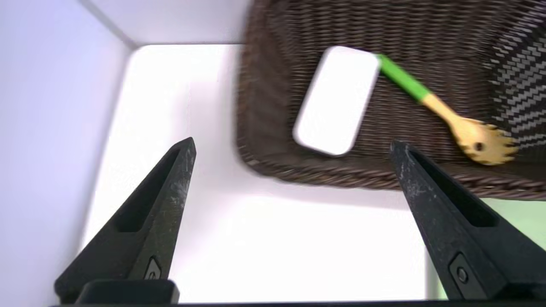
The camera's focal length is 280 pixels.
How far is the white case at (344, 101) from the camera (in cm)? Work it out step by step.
Real span ≈ 6.5 cm
Edges: (308, 89), (365, 109)
Span in the image = sqrt((365 - 308)^2 + (109 - 89)^2) = 60 px
Depth = focal length * real span / span in the image = 280 * 6.5 / 60 = 30.3 cm
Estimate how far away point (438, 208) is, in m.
0.086
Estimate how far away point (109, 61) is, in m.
0.391
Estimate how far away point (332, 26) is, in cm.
30.6
